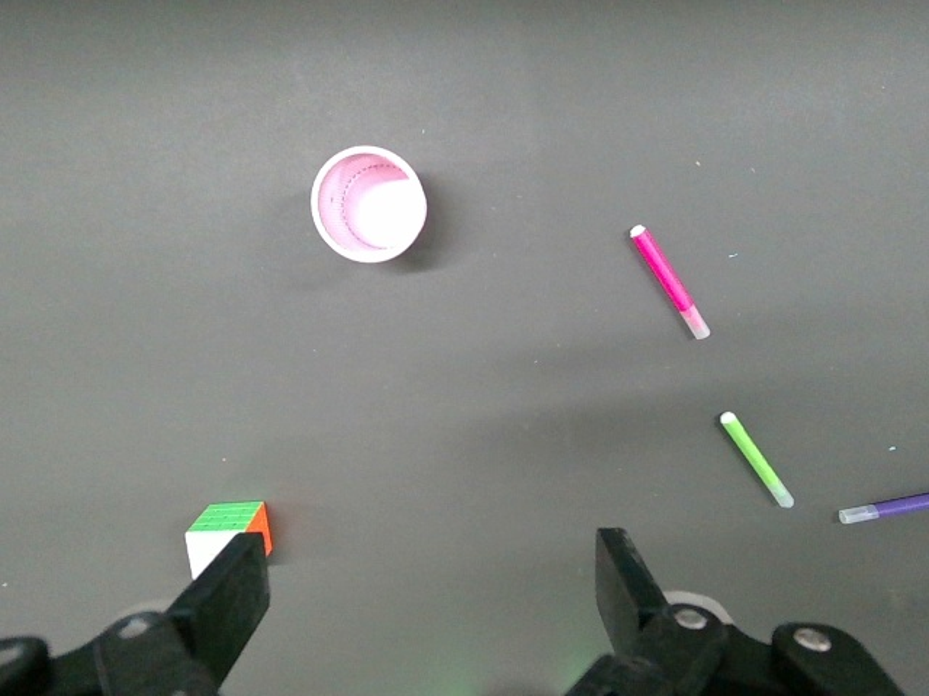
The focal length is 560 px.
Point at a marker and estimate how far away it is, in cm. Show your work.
Location: (662, 268)
Opposite edges: (635, 226), (706, 337)
Apparent size = sqrt((706 - 635)^2 + (337 - 226)^2) = 132 px
True size ≈ 13.6 cm
Depth = focal length * true size / apparent size = 560 * 13.6 / 132 = 57.7 cm
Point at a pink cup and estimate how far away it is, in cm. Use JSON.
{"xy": [366, 199], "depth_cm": 52.8}
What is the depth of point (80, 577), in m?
0.625
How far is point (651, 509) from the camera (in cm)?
61.8
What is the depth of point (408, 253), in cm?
54.8
